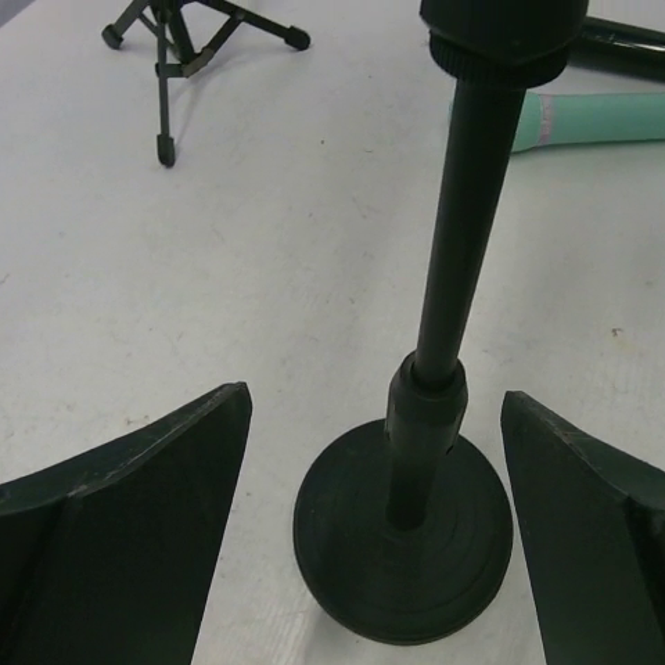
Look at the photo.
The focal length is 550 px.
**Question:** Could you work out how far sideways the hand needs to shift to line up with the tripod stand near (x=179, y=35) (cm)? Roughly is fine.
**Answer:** Left 17 centimetres

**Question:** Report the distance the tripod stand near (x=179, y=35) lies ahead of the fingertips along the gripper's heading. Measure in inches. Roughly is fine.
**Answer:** 14 inches

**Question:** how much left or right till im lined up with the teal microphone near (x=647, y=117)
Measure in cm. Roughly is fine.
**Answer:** Right 19 centimetres

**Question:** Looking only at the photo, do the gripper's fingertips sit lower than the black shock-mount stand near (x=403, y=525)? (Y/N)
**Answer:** N

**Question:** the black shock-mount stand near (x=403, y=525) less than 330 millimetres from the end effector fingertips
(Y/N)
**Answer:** Y

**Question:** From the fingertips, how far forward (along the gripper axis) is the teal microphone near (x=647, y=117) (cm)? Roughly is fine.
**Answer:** 31 centimetres

